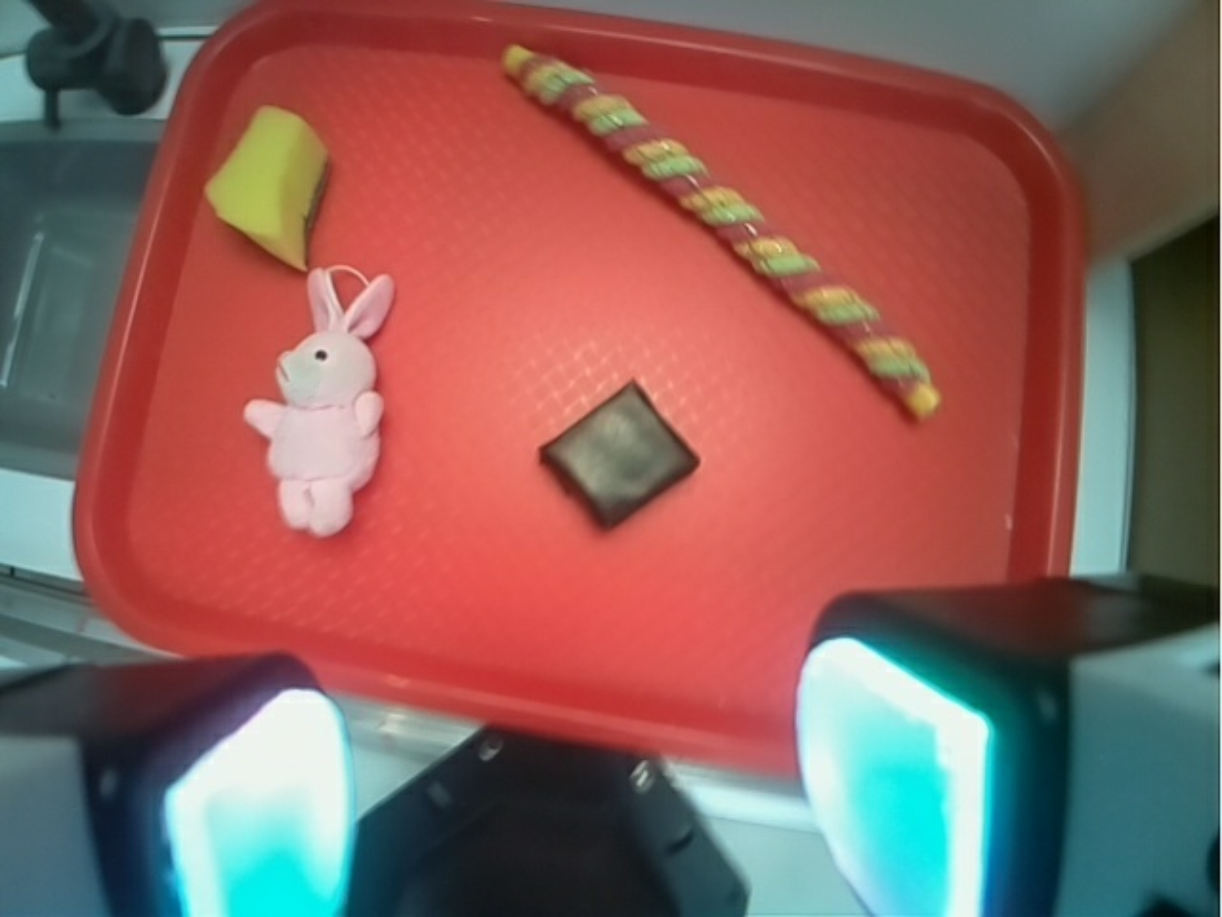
In camera directions, the red tray at x=472, y=597 must be moved to the small black block at x=621, y=453 by 59 millimeters to the right, 58 millimeters up and 17 millimeters back.
Since the red tray at x=472, y=597 won't move, the yellow sponge must go to the right in the image to meet it.
In the photo, the pink bunny appears, relative to the small black block at x=621, y=453, more to the left.
Toward the pink bunny, the yellow sponge must move in the image in this vertical direction: down.
